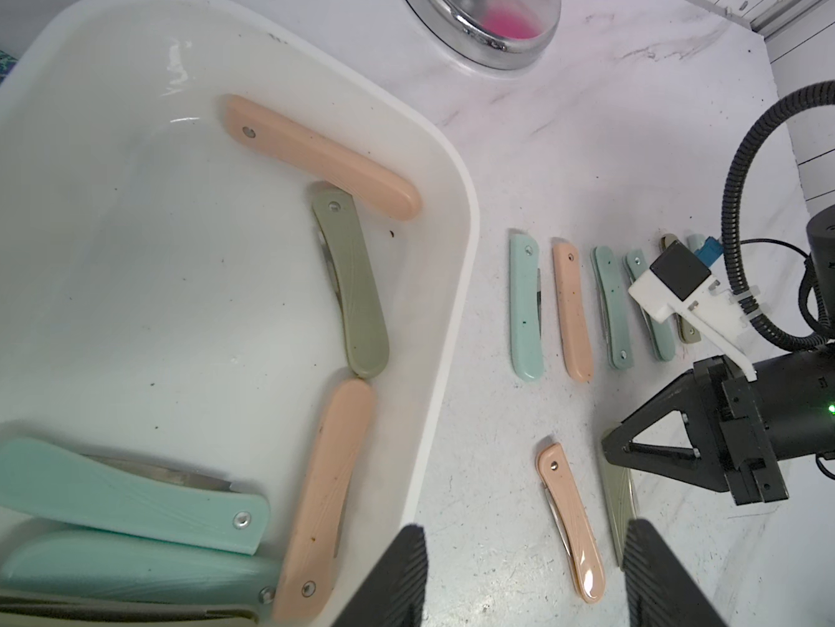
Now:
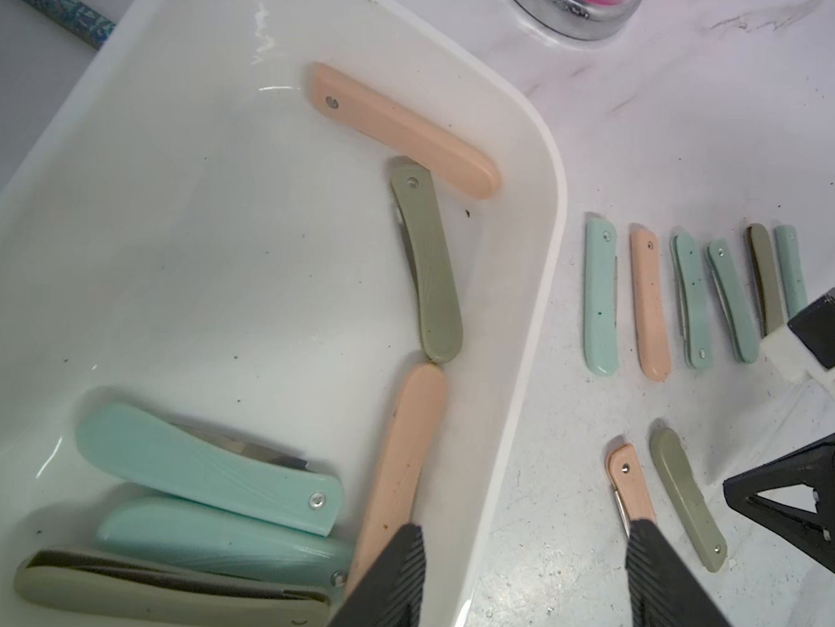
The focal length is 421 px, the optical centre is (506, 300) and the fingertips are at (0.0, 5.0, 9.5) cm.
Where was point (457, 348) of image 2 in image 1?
[384, 362]
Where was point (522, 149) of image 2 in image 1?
[437, 173]
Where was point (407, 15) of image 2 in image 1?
[317, 54]
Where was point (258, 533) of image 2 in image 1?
[180, 557]
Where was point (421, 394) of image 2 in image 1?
[349, 409]
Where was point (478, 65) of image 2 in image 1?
[389, 98]
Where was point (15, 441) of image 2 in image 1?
out of view
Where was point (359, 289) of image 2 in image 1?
[282, 310]
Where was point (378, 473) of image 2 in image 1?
[305, 488]
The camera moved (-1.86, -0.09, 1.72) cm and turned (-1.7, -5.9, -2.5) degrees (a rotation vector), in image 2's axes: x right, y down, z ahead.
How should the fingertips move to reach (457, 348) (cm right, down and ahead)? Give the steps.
In image 1: (384, 362)
Lens distortion: small
Corrected for the turn = (384, 362) rotated by (1.7, 5.9, 2.5) degrees = (428, 344)
Shift in x = 428 - 457 = -29 px
Pixels from centre = 428 - 506 = -78 px
Depth = (focal length · move right - pixels from centre · move ahead) / shift = (421 · (-1.86) - (-78) · 1.72) / (-29) = (-783.06 - (-134.16)) / (-29) = -648.9 / (-29) = 22.4 cm
Right of the camera ≈ -2.6 cm
Down from the camera ≈ 2.4 cm
From the fingertips = (right, down, depth) - fingertips = (-2.6, 2.4, 22.4) - (0.0, 5.0, 9.5) = (-2.6, -2.6, 12.9) cm
Between the fingers? no
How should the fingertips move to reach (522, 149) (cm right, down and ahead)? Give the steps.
In image 1: (437, 173)
Lens distortion: small
Corrected for the turn = (437, 173) rotated by (1.7, 5.9, 2.5) degrees = (486, 159)
Shift in x = 486 - 522 = -36 px
Pixels from centre = 486 - 506 = -20 px
Depth = (focal length · move right - pixels from centre · move ahead) / shift = (421 · (-1.86) - (-20) · 1.72) / (-36) = (-783.06 - (-34.4)) / (-36) = -748.66 / (-36) = 20.8 cm
Right of the camera ≈ 0.8 cm
Down from the camera ≈ -7.0 cm
From the fingertips = (right, down, depth) - fingertips = (0.8, -7.0, 20.8) - (0.0, 5.0, 9.5) = (0.8, -12.0, 11.3) cm
Between the fingers? no
